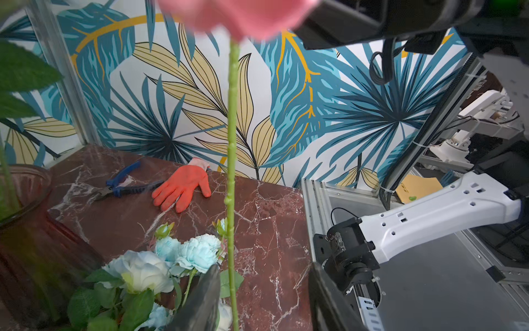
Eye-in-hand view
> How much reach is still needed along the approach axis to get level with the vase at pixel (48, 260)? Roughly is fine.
10 centimetres.
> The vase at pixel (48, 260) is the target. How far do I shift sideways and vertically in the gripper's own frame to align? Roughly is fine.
27 centimetres to the left, 12 centimetres down.
